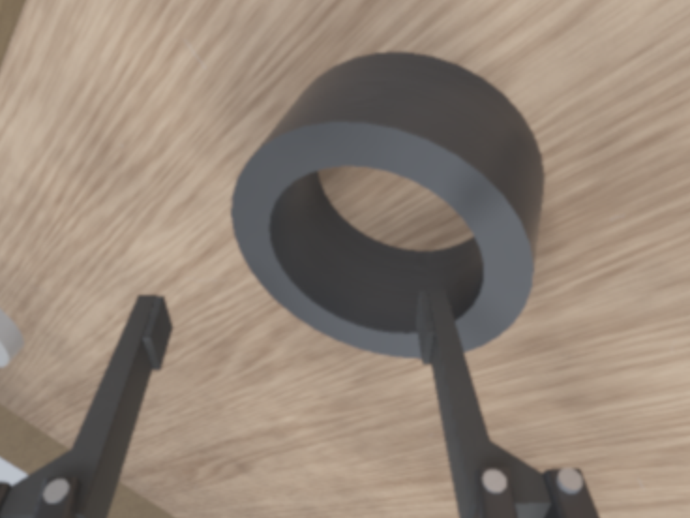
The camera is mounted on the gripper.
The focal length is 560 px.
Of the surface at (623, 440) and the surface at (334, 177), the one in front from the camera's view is the surface at (334, 177).
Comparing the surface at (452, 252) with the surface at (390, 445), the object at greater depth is the surface at (390, 445).
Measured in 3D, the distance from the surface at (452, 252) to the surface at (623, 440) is 149 mm.
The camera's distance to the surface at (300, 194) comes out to 221 mm.
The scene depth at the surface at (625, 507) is 335 mm.
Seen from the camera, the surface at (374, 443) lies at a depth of 382 mm.
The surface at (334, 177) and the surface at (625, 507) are 268 mm apart.
